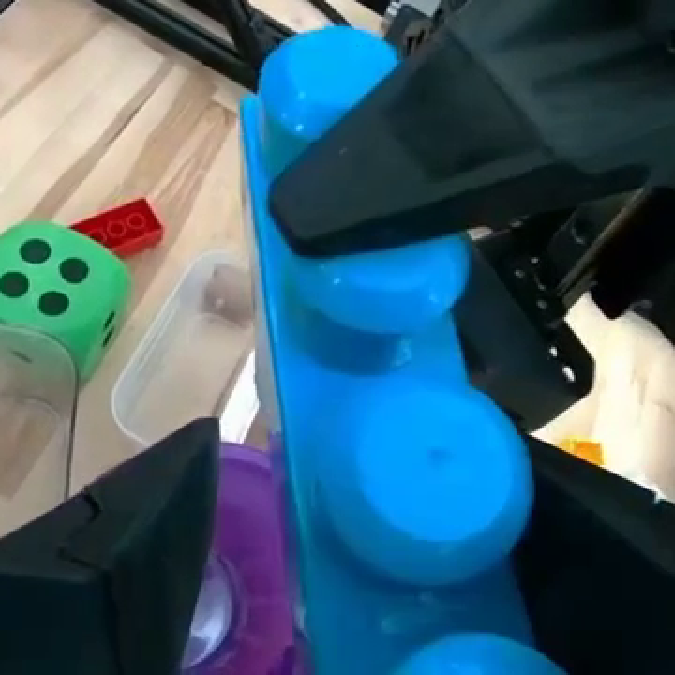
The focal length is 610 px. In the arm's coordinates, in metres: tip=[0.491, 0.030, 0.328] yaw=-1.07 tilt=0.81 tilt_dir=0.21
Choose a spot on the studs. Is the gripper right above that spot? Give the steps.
Studs: at (424, 450)
Spot straight below the gripper: (353, 445)
Error right in the picture ≈ -0.005 m, after correcting for the viewing angle (in raw pixels, the point is right of the landing spot)
Error up in the picture ≈ -0.010 m
Picture right, in the arm's axes = (cos(yaw), sin(yaw)) = (cos(-1.07), sin(-1.07)) = (0.480, -0.877)
Picture up, in the arm's axes = (-sin(yaw), cos(yaw)) = (0.877, 0.480)
Move = error right * picture right + error up * picture up = -0.005 * (0.480, -0.877) + (-0.010) * (0.877, 0.480) = (-0.011, 0.000) m
New position = tip + move = (0.491, 0.030) + (-0.011, 0.000) = (0.480, 0.030) m
Distance to move = sqrt((-0.011)^2 + 0.000^2) = 0.011 m
Lined up (within 0.02 m)? 0.011 < 0.02, so yes
